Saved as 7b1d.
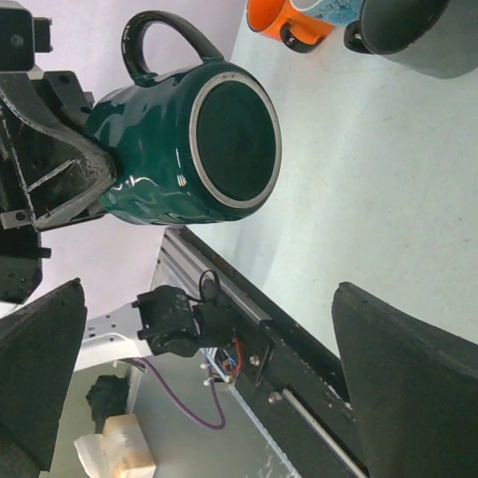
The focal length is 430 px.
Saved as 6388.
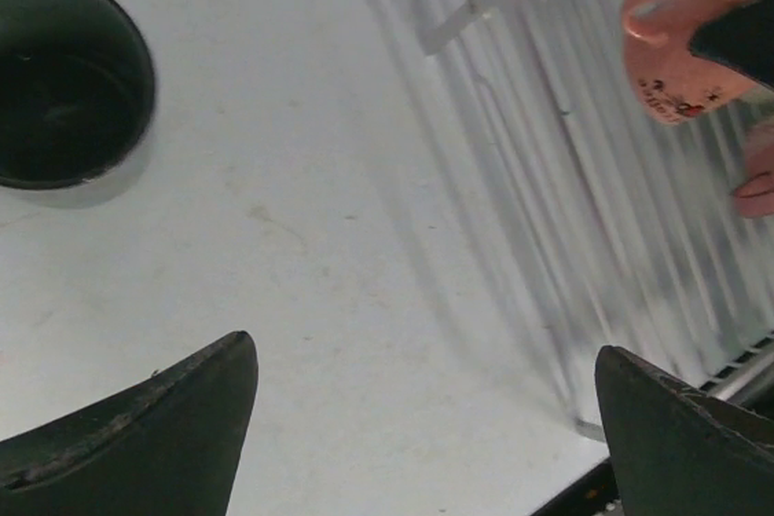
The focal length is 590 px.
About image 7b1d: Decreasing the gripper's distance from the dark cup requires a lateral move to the right.
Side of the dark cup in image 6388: left.
